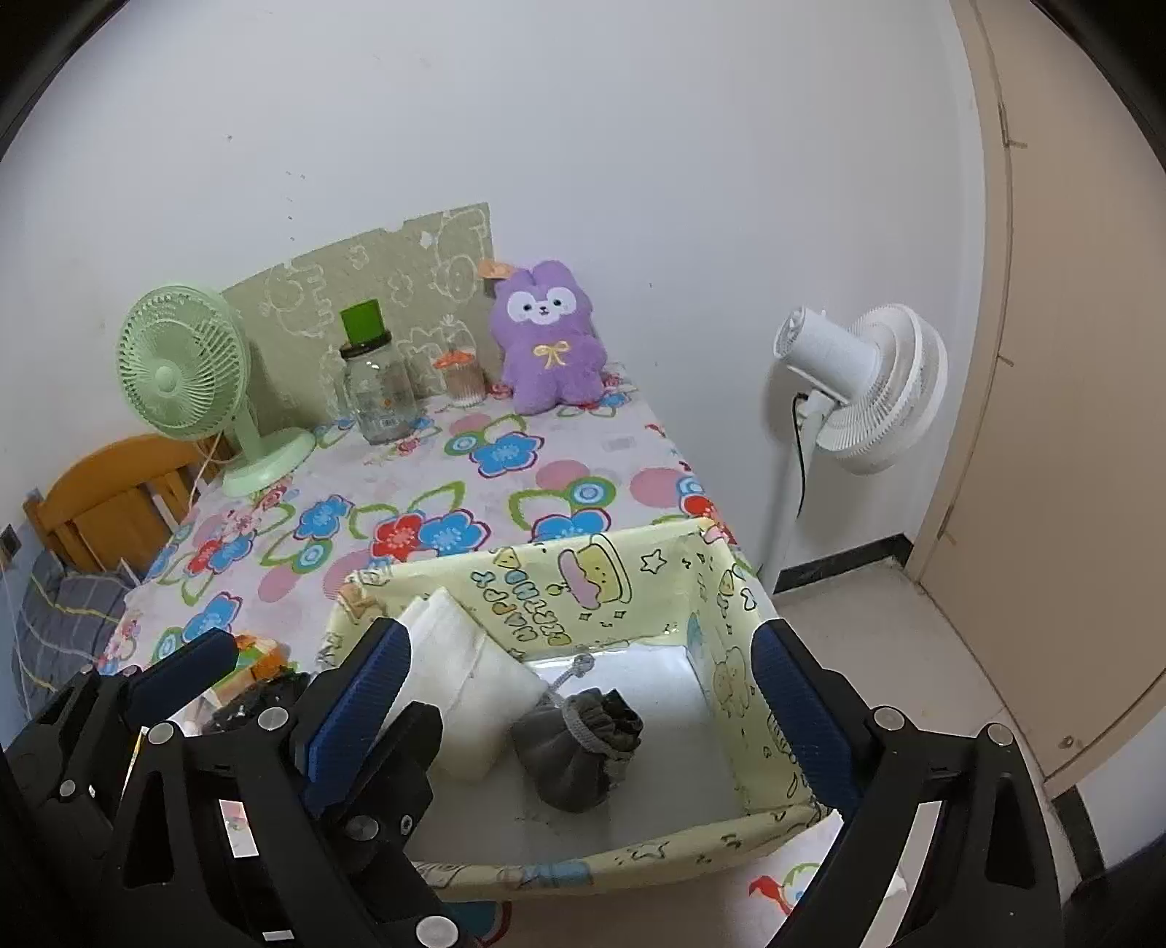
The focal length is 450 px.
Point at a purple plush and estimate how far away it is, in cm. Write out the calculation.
Location: (547, 336)
Endpoints: (497, 346), (595, 328)
Span in pixels = √((595 − 497)² + (346 − 328)²) = 100 px
Physical span ≈ 13.0 cm
Depth = focal length × physical span / span in pixels = 450 × 13.0 / 100 = 58.5 cm
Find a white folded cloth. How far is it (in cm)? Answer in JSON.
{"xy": [467, 679], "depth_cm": 19.8}
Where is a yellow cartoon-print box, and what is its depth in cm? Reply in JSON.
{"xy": [584, 584], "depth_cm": 22.4}
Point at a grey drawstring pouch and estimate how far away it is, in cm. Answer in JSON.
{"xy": [576, 744], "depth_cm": 18.1}
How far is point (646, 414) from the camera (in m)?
0.527
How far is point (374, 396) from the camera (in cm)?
51.8
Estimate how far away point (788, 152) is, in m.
0.506
